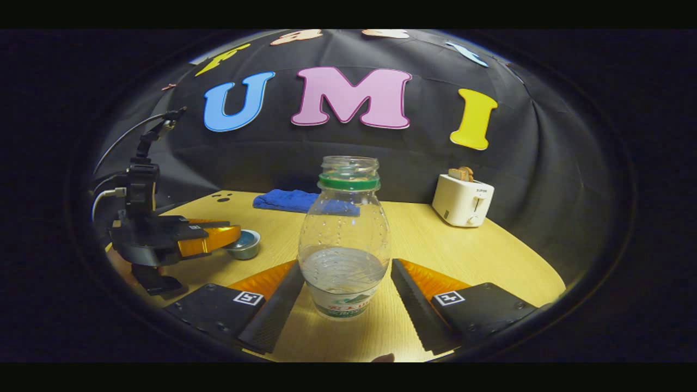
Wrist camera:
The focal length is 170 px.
Query: How far is the point at (280, 110) from me, looking through this camera? Give it in inches.
Result: Around 15.7 in
Query: Assess if the point at (341, 317) is at a larger distance from the camera than the point at (284, 177). Write 1 for yes and 0 for no.
Result: 0
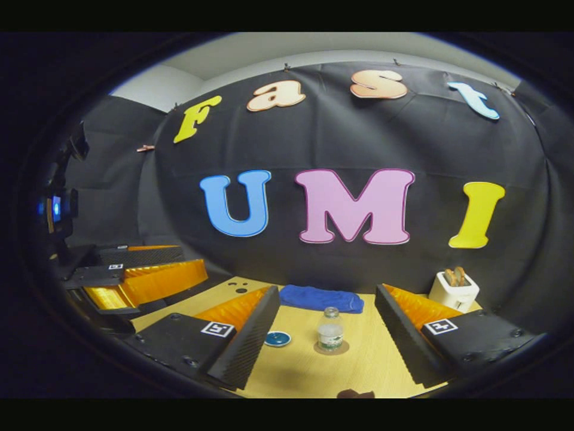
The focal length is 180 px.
Query: How far is the point at (317, 114) from me, looking through this camera? Give it in inches.
Result: Around 20.6 in
Query: Assess if the point at (375, 167) is at a larger distance from the camera than the point at (348, 230). Write 1 for yes and 0 for no.
Result: 0
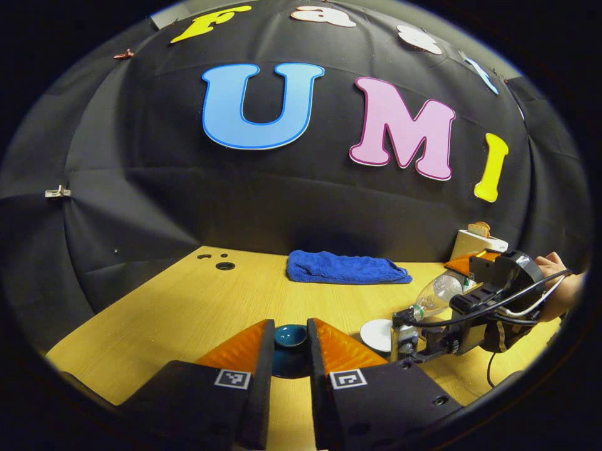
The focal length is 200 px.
Query: How far is the point at (402, 160) from me, looking through this camera? Give it in inches.
Result: Around 20.0 in
Query: Assess if the point at (260, 95) is at a larger distance from the camera than the point at (366, 371). Write 1 for yes and 0 for no.
Result: 1
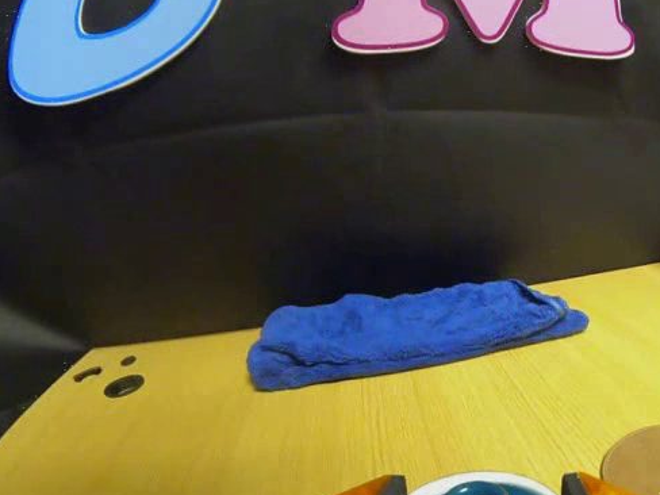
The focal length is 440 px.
Query: How far is the point at (445, 460) from me, looking through this camera? Give it in inches.
Result: Around 9.9 in
Query: Assess if the point at (148, 281) is at a larger distance from the camera than the point at (254, 405). Write 1 for yes and 0 for no.
Result: 1
